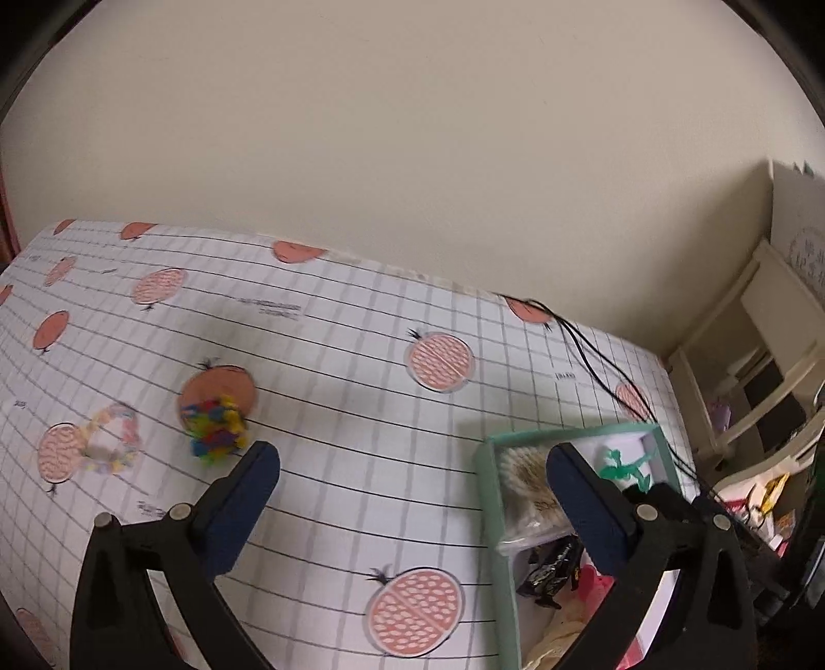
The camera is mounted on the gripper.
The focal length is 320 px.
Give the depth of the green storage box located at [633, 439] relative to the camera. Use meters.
0.282 m

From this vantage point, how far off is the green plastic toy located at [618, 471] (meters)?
0.232 m

